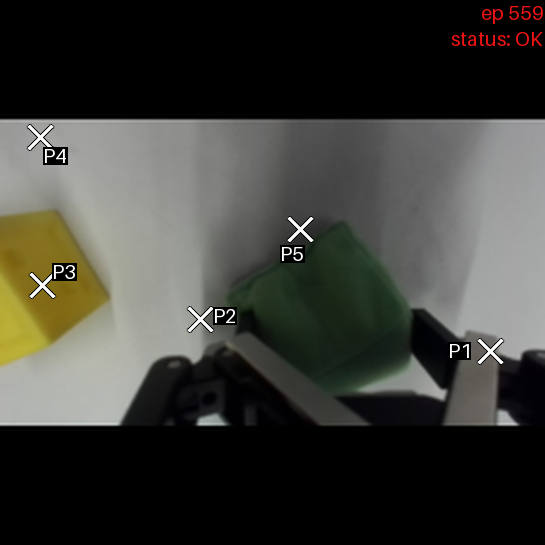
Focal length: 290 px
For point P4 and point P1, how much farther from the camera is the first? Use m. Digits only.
0.040
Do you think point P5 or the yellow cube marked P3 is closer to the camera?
yellow cube marked P3
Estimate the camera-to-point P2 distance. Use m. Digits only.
0.172
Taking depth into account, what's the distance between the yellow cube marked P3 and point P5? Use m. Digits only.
0.123
